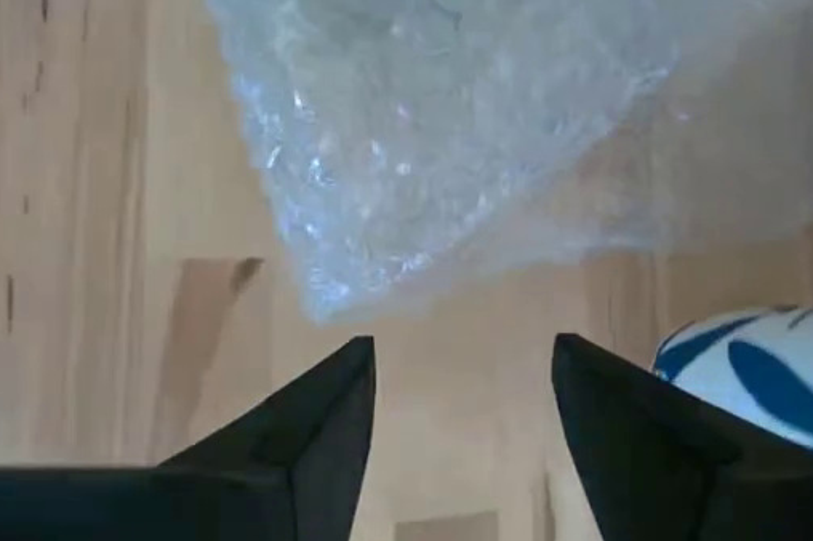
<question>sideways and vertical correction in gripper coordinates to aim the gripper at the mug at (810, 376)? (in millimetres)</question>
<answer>Right 110 mm, down 31 mm.</answer>
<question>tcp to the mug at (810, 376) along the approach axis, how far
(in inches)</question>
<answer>1.7 in.</answer>
